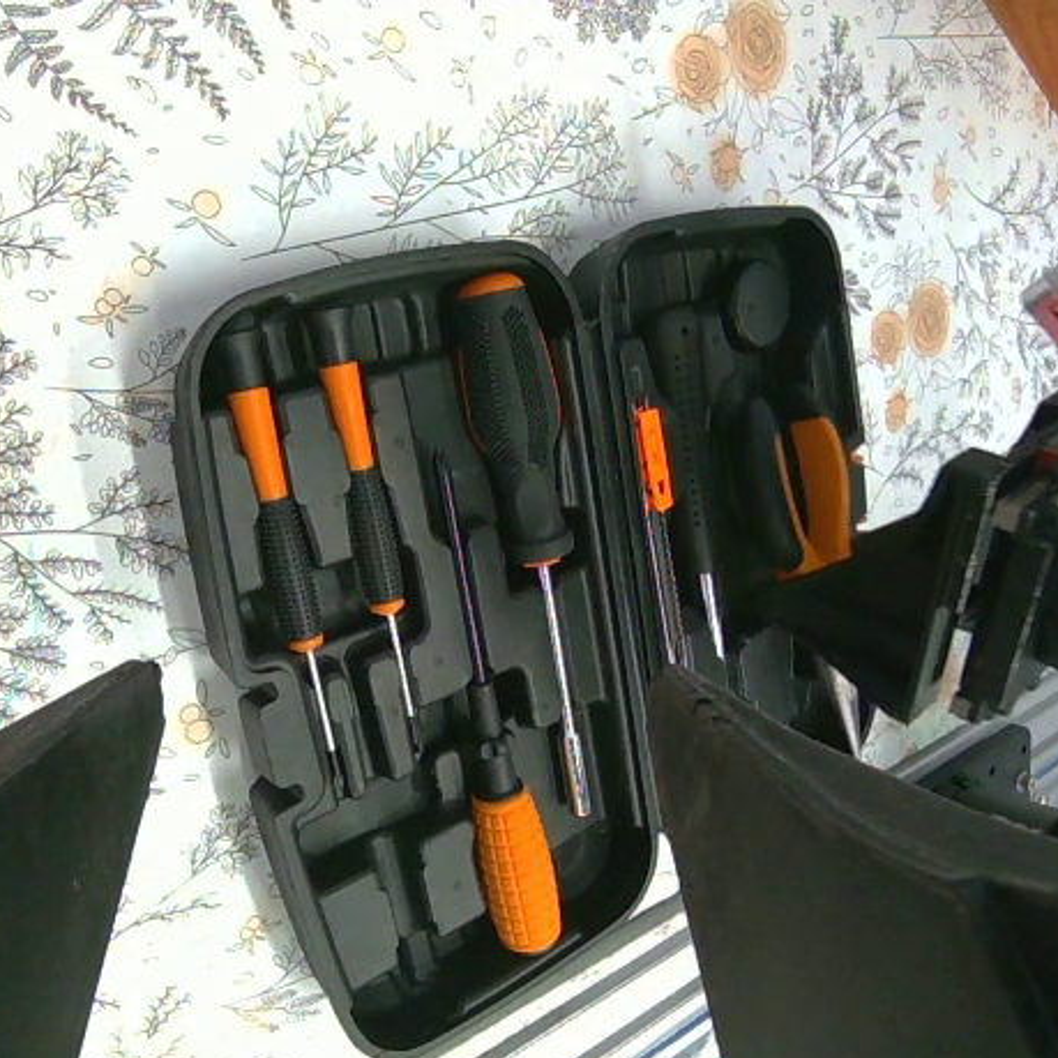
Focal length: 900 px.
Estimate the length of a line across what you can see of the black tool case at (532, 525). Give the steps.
True size ~ 25.1 cm
Endpoints: (489, 242), (595, 937)
Apparent size = sqrt((595 - 489)**2 + (937 - 242)**2) = 703 px
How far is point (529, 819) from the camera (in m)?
0.314
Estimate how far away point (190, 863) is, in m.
0.281
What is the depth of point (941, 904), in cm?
6.6
